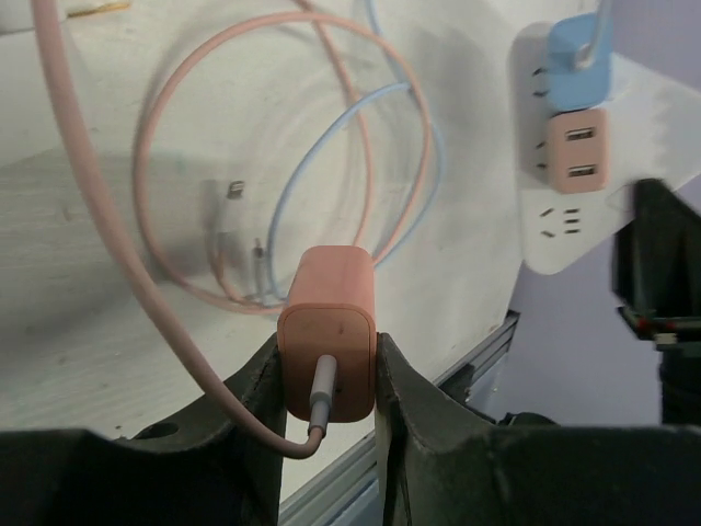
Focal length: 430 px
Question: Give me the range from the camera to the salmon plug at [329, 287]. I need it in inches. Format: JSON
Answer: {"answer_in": 4.7}

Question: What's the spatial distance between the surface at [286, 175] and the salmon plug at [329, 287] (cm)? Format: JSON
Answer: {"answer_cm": 9.2}

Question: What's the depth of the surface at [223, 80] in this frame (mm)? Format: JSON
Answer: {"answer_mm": 155}

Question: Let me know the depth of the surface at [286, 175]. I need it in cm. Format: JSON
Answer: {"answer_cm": 19.5}

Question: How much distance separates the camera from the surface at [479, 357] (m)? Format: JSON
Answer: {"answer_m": 0.592}

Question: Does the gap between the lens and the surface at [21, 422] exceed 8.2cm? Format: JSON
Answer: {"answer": true}

